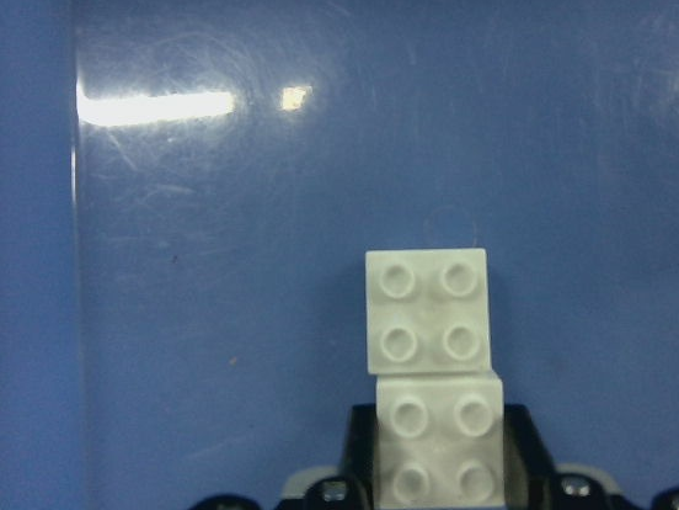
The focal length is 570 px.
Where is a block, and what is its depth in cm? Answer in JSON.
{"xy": [427, 311], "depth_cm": 14.9}
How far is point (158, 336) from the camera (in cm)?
16.4
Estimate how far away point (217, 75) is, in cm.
17.3
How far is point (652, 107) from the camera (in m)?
0.177
